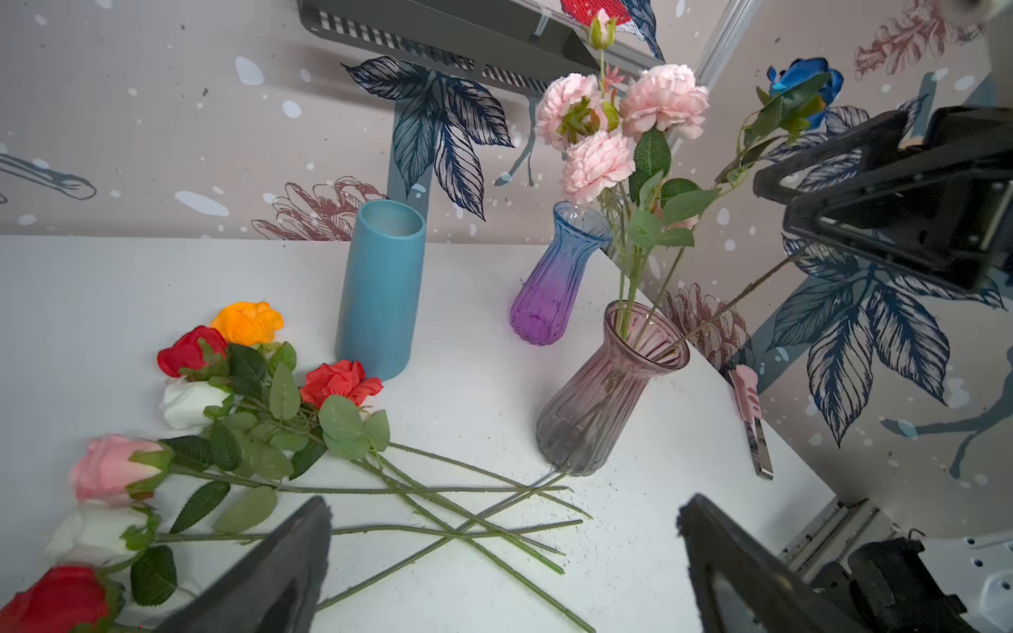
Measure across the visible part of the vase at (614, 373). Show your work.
Physical size ≈ 22.5 cm
Edge pixels: (545, 457), (662, 316)
Size in pixels = √((662 − 545)² + (457 − 316)²) = 183 px
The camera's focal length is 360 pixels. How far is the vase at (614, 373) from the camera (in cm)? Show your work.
Distance = focal length × physical size / size in pixels = 360 × 22.5 / 183 = 44.3 cm
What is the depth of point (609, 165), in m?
0.317
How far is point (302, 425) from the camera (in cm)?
39.5
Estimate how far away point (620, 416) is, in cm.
41.6
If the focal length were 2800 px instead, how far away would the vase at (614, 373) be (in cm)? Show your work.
Distance = focal length × physical size / size in pixels = 2800 × 22.5 / 183 = 344.3 cm
